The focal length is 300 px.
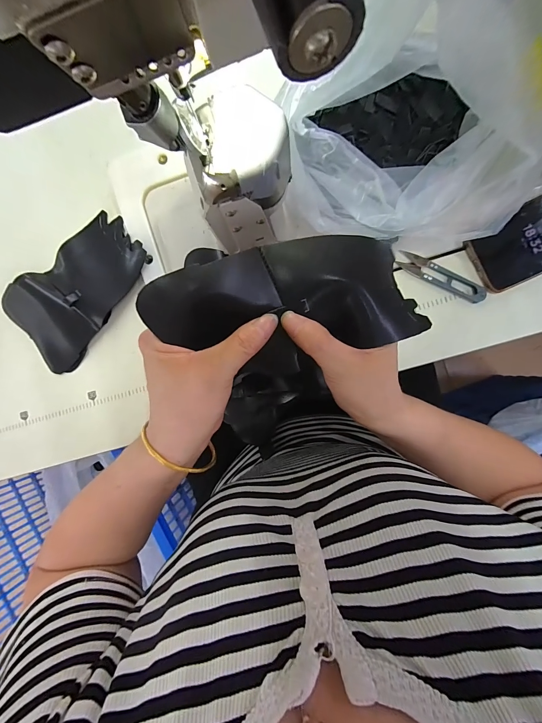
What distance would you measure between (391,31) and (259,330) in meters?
0.21

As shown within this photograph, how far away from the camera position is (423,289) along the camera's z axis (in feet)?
1.14

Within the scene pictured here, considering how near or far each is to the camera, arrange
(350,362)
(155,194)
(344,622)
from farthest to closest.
(155,194), (350,362), (344,622)

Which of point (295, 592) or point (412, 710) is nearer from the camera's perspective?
point (412, 710)

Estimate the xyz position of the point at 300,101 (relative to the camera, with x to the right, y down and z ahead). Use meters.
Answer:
(0.021, -0.186, 0.218)

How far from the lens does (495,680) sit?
0.13 metres

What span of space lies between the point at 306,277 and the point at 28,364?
39.7cm

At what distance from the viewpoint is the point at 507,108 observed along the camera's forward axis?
0.828 ft

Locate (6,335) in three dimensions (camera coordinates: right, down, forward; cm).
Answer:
(-35.3, -3.4, 40.4)

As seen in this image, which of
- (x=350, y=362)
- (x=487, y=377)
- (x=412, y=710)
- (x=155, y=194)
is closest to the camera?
(x=412, y=710)

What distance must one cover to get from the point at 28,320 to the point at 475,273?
0.56 metres

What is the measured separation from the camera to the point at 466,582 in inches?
6.21

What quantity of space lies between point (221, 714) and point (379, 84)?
44.6 cm

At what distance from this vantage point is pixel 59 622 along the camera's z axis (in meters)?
0.22

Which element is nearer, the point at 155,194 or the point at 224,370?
the point at 224,370

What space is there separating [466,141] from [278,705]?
1.383 ft

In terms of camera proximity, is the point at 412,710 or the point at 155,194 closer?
the point at 412,710

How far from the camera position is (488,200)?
277 millimetres

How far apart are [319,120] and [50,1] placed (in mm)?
303

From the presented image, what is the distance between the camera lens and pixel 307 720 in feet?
0.44

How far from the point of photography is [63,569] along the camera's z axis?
26.7 centimetres

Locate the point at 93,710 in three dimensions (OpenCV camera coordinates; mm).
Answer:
(-92, 181, 157)

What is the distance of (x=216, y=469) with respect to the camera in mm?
492
